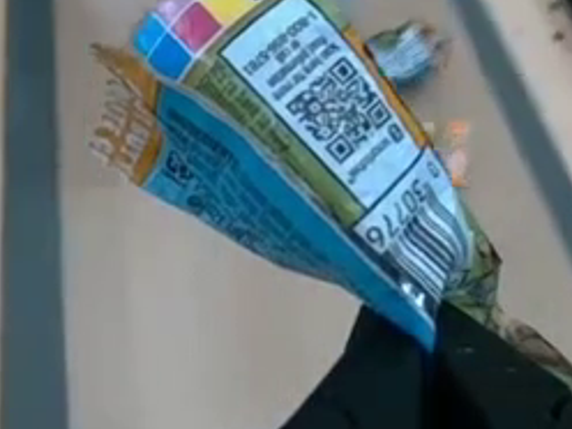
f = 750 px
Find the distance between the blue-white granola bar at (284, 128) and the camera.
approximately 9.1 centimeters
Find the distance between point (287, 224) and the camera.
approximately 9.5 centimeters
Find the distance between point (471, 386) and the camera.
approximately 7.6 centimeters
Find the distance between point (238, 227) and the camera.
approximately 10.0 centimeters
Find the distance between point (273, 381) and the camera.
approximately 31.8 centimeters
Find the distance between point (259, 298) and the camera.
approximately 34.0 centimeters
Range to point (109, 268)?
approximately 33.7 centimeters
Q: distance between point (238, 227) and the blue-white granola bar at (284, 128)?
approximately 1.7 centimeters
